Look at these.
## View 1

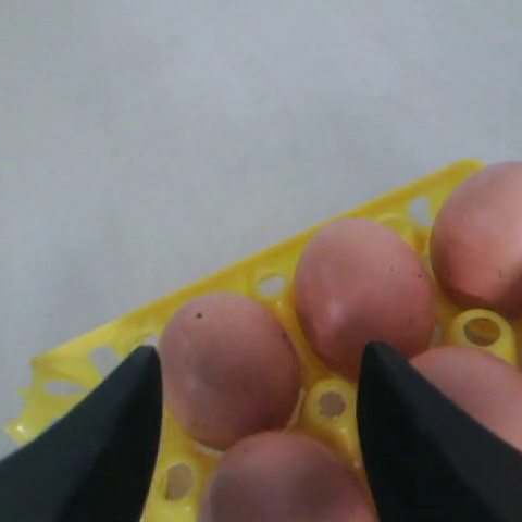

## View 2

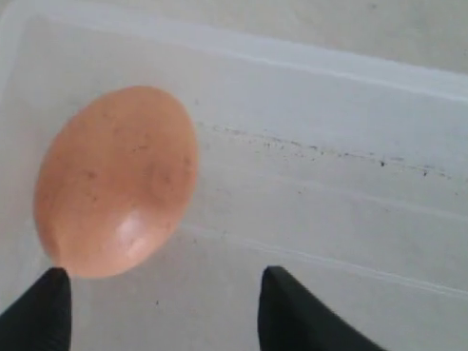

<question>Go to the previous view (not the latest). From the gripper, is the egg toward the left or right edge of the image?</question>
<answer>Right</answer>
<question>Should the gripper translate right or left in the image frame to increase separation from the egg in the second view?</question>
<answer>Right</answer>
